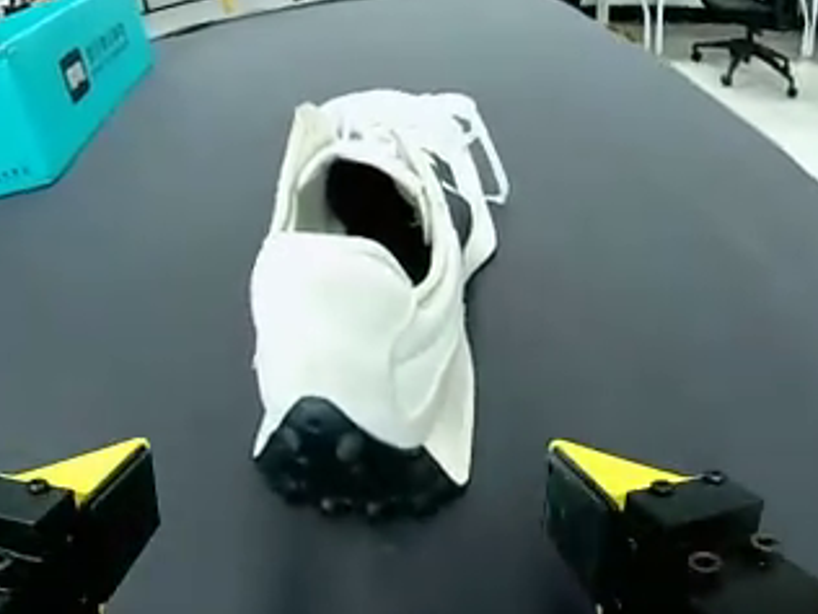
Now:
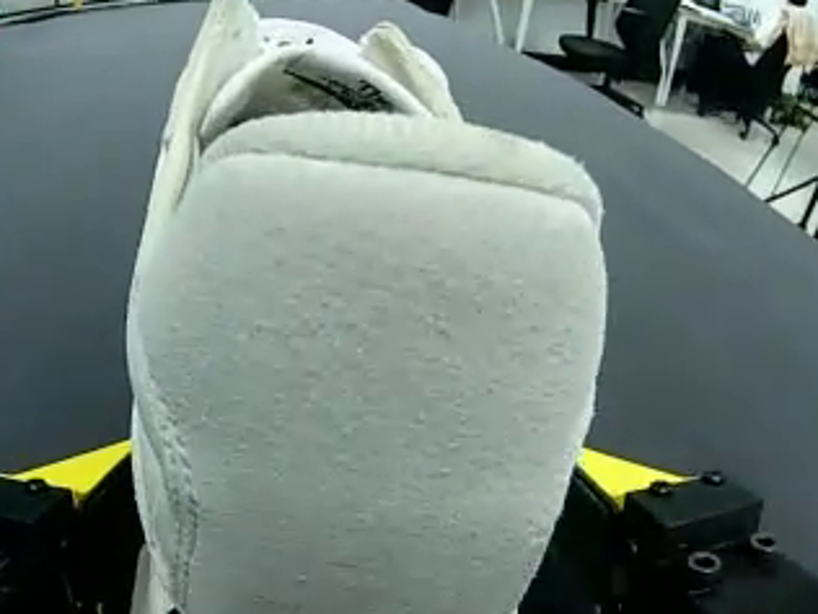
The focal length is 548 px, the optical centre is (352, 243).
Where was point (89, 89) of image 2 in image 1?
[244, 105]
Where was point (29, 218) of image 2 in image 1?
[207, 218]
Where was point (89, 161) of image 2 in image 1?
[248, 171]
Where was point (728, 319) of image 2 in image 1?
[723, 288]
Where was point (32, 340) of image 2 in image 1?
[214, 301]
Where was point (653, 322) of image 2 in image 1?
[649, 288]
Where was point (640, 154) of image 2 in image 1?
[701, 136]
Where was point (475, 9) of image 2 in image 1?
out of view
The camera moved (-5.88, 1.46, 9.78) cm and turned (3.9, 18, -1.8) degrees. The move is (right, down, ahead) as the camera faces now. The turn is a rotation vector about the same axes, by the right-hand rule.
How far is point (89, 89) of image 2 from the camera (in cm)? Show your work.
Same point in image 1: (244, 105)
Lens distortion: too large to triangulate
Estimated depth ≈ 42.6 cm
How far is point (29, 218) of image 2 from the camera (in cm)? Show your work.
Same point in image 1: (207, 218)
Lens distortion: too large to triangulate
Estimated depth ≈ 25.0 cm
